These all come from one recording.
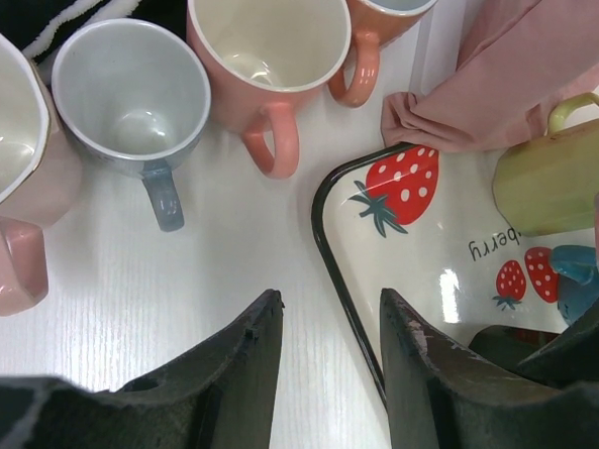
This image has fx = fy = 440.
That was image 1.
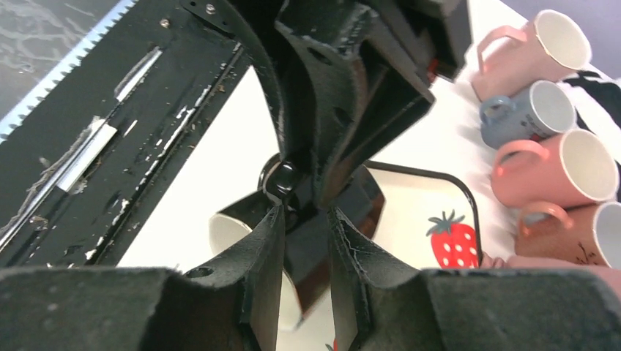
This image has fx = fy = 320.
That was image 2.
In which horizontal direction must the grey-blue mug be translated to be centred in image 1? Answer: right
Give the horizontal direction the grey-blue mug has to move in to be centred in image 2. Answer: left
